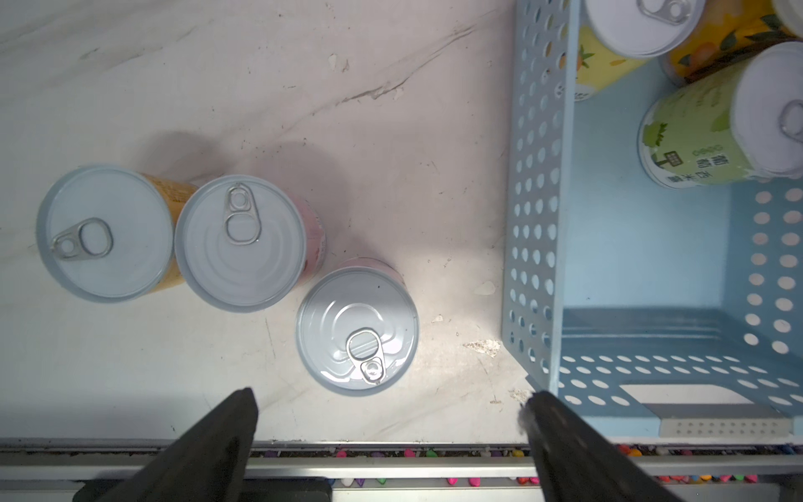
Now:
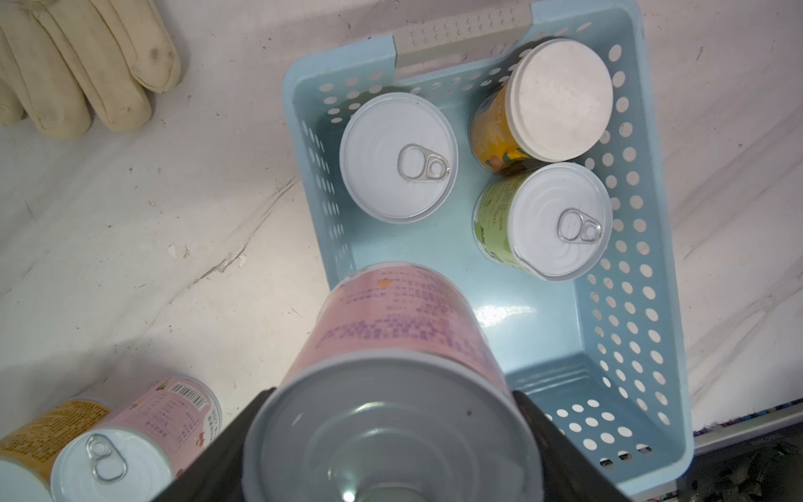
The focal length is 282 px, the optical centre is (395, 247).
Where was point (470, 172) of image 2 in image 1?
[649, 76]
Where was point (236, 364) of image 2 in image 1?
[358, 203]
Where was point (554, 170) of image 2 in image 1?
[798, 50]
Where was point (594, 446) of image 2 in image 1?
[753, 387]
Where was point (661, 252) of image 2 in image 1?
out of view
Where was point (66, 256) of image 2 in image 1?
[228, 32]
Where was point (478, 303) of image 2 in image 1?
[621, 218]
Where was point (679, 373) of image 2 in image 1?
out of view
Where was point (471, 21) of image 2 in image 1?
out of view
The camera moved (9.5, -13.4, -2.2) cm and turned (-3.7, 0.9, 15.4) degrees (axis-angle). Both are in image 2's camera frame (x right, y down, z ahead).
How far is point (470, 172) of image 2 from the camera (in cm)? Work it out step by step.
In image 1: (649, 76)
Lens distortion: small, but non-square pixels can throw off triangulation
Depth by eye ≈ 24.4 cm
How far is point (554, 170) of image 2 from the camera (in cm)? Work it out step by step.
In image 1: (798, 50)
Lens distortion: small, but non-square pixels can throw off triangulation
Depth by eye ≈ 18.6 cm
